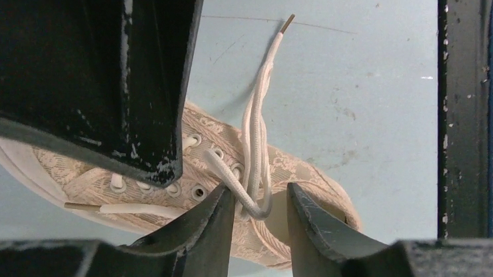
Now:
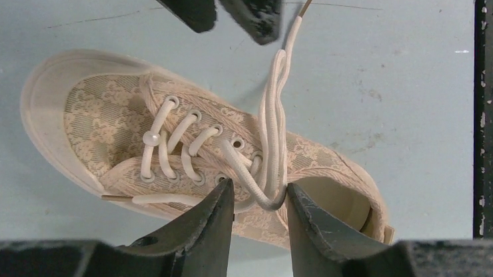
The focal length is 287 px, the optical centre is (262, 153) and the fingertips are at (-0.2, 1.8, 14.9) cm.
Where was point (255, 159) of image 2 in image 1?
[235, 171]
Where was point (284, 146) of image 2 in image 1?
[266, 158]
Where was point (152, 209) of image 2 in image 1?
[121, 221]
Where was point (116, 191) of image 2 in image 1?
[81, 201]
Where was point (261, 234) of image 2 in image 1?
[236, 250]
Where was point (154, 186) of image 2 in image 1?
[125, 197]
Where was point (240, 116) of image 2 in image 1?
[219, 126]
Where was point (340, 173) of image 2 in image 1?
[318, 187]
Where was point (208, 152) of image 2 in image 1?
[185, 163]
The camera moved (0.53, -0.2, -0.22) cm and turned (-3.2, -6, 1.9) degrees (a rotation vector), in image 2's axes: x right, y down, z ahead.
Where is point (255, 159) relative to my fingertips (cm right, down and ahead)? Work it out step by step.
In image 1: (235, 171)
Lens distortion: small, but the shift is too small to rely on once the turn is undone
Depth ≈ 16.3 cm
Right of the camera = (x − centre x) × depth / focal length = (255 − 262) × 16.3 / 287 = -0.4 cm
Down from the camera = (y − centre y) × depth / focal length = (159 − 153) × 16.3 / 287 = 0.3 cm
Offset = (right, down, depth) − fingertips = (-0.4, 0.3, 16.3) − (-0.2, 1.8, 14.9) = (-0.2, -1.5, 1.4) cm
Is that point where the fingertips would close? no
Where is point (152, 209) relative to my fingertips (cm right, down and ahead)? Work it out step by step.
In image 1: (121, 221)
Lens distortion: small
With the camera's turn undone = (121, 221) rotated by (3.2, 6, -1.9) degrees = (160, 206)
Parallax in x = 160 − 152 = 8 px, too small to triangulate
Depth ≈ 17.8 cm
Right of the camera = (x − centre x) × depth / focal length = (152 − 262) × 17.8 / 287 = -6.8 cm
Down from the camera = (y − centre y) × depth / focal length = (209 − 153) × 17.8 / 287 = 3.5 cm
Offset = (right, down, depth) − fingertips = (-6.8, 3.5, 17.8) − (-0.2, 1.8, 14.9) = (-6.6, 1.7, 2.9) cm
Is that point where the fingertips would close? no
